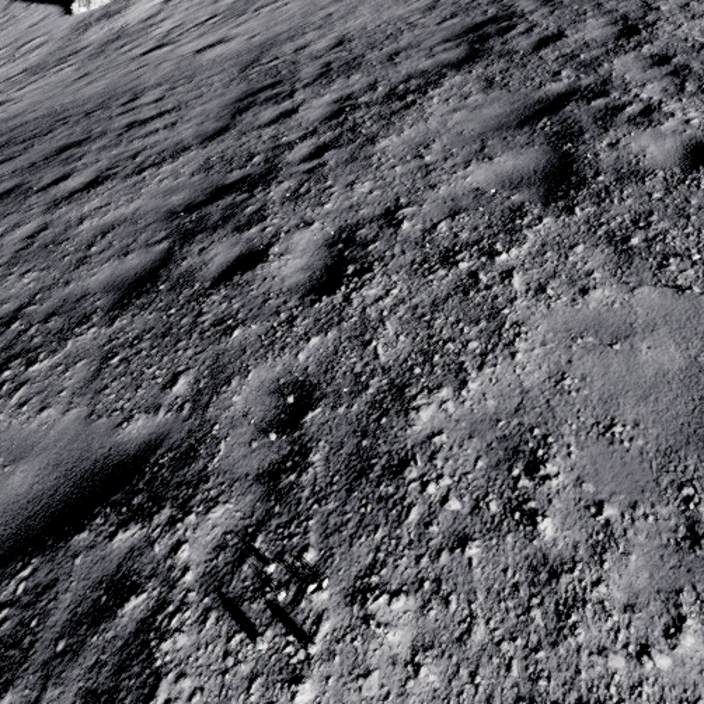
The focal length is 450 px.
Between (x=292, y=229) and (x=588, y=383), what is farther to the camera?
(x=292, y=229)

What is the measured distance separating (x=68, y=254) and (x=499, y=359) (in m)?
5.50

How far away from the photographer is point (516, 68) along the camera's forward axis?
6.14 m

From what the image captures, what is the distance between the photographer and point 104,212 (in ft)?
21.2

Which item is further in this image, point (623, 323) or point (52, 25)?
point (52, 25)

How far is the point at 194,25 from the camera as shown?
15190 mm

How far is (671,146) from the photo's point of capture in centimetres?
380

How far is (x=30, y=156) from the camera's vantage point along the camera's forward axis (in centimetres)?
988

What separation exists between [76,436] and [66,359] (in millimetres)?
1081

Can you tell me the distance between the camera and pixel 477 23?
8.15 metres

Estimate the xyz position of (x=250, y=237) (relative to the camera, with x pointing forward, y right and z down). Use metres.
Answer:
(4.72, -1.02, -1.16)

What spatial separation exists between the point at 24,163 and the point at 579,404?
11380 mm

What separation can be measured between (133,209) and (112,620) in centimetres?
539

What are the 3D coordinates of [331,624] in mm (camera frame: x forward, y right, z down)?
(1936, -84, 1200)

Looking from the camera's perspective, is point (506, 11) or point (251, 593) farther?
point (506, 11)

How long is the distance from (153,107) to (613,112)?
9260 mm

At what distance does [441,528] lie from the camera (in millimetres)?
2082

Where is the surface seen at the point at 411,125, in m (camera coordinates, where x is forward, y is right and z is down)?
(5.68, 0.77, -2.82)

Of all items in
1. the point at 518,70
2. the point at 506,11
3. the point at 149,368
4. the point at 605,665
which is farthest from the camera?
the point at 506,11

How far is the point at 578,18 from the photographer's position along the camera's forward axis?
22.6 ft

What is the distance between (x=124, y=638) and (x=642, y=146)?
5.19 metres

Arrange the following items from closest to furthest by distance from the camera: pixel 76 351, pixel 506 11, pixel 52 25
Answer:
pixel 76 351
pixel 506 11
pixel 52 25

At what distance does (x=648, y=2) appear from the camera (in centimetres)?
659
